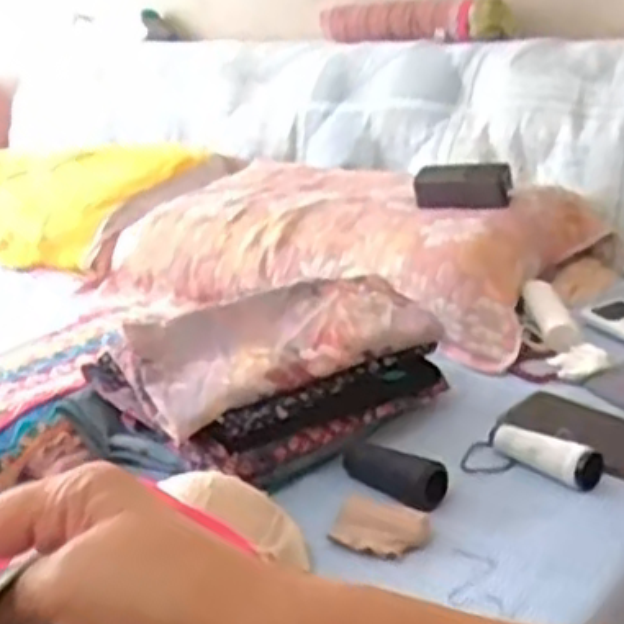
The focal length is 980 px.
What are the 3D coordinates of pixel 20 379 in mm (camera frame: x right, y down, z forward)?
(-310, 71, 1069)

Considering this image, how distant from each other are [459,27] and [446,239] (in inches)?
21.57

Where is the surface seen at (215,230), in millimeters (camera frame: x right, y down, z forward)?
(-137, -117, 1397)

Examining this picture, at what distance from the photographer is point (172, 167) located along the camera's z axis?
1748 mm

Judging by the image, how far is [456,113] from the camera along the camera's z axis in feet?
5.063

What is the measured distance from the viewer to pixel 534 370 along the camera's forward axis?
1.099 m

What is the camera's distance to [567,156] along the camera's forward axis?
54.36 inches

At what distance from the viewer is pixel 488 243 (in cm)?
124.4

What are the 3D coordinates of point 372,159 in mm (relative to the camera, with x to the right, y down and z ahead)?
(105, -263, 1679)

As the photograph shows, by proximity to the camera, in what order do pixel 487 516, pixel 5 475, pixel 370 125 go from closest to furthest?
pixel 487 516 < pixel 5 475 < pixel 370 125

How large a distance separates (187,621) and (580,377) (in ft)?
2.706

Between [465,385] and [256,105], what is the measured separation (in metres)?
0.807

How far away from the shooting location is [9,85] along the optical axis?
2.521m

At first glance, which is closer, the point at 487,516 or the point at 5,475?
the point at 487,516

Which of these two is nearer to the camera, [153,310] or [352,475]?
[352,475]

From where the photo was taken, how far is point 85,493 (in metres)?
0.343

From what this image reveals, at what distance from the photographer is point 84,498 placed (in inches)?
13.47

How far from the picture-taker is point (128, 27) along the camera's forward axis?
2.250 metres

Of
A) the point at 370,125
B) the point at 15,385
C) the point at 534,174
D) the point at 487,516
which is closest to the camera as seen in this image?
the point at 487,516

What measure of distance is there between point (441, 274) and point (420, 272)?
0.105ft

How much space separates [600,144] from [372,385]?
0.588m

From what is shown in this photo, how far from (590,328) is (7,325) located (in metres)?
0.878

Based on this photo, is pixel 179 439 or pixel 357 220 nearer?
pixel 179 439
